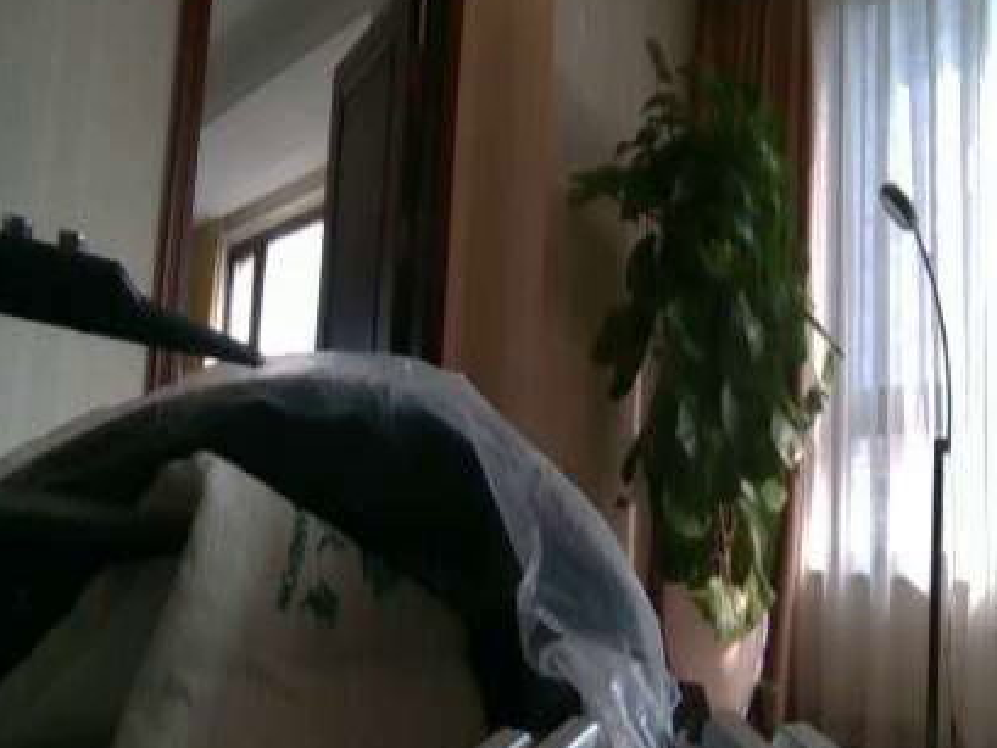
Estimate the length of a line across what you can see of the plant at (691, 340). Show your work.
Physical span ≈ 65.1 cm
Edges: (597, 362), (811, 313)
Apparent span = √((811 − 597)² + (362 − 313)²) = 220 px
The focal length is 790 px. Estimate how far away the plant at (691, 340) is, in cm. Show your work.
Distance = focal length × physical span ÷ apparent span = 790 × 65.1 ÷ 220 = 233.8 cm
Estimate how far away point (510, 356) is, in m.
2.54
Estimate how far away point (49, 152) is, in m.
1.82
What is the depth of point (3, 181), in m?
1.75
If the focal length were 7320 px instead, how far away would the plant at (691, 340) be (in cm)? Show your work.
Distance = focal length × physical span ÷ apparent span = 7320 × 65.1 ÷ 220 = 2166.1 cm
